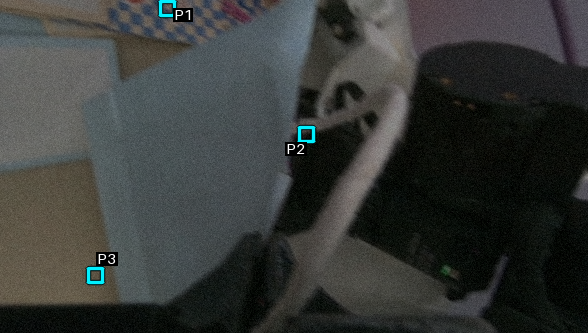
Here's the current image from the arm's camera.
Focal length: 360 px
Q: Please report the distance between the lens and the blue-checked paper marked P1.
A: 39.0 cm
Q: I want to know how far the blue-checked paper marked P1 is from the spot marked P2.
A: 27.3 cm
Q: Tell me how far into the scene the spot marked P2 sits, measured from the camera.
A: 21.5 cm
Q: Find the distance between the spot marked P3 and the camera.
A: 33.9 cm
